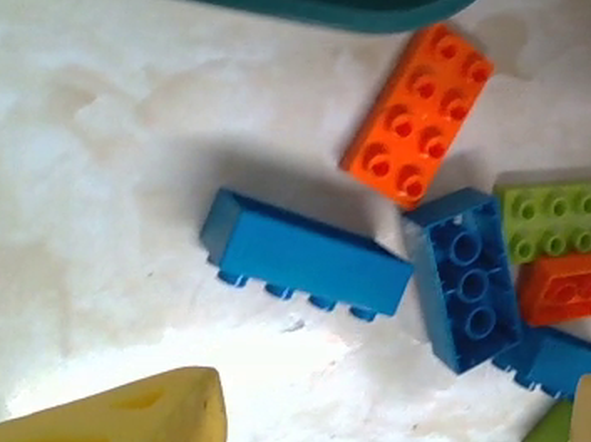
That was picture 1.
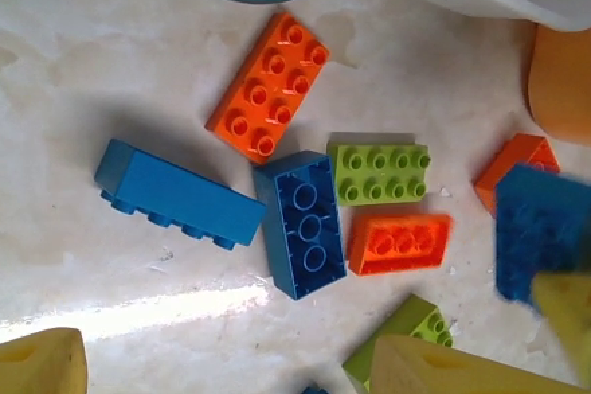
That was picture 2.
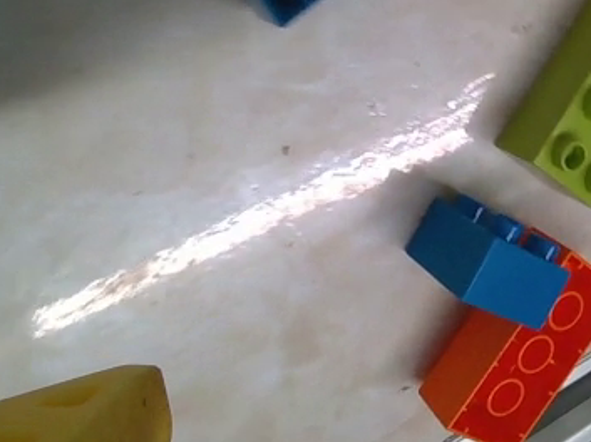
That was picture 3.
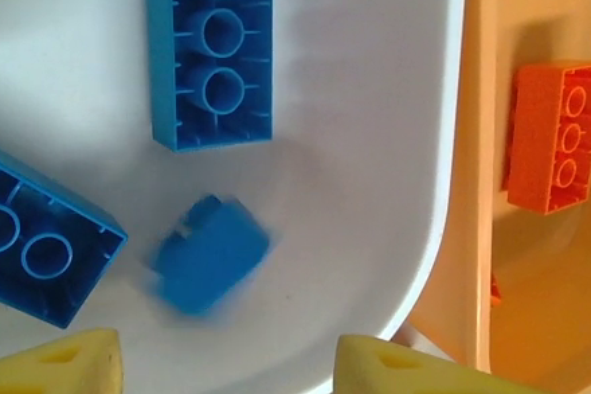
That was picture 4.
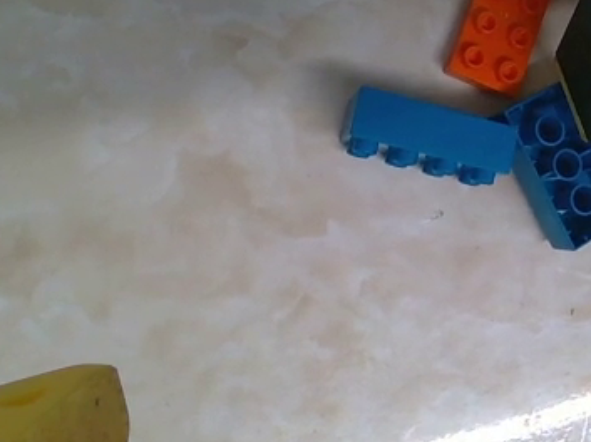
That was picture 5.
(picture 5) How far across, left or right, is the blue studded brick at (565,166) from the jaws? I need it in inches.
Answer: right: 2.7
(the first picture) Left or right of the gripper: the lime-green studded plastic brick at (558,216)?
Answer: right
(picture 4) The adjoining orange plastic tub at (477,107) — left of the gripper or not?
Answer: no
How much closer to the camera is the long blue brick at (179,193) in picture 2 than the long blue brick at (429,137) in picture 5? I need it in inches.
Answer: 1.8
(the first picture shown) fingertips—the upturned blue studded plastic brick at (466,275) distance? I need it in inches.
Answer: 6.1
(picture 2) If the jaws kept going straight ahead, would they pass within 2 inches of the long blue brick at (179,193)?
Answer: yes
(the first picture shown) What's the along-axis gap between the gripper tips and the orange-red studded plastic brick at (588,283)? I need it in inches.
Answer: 6.3
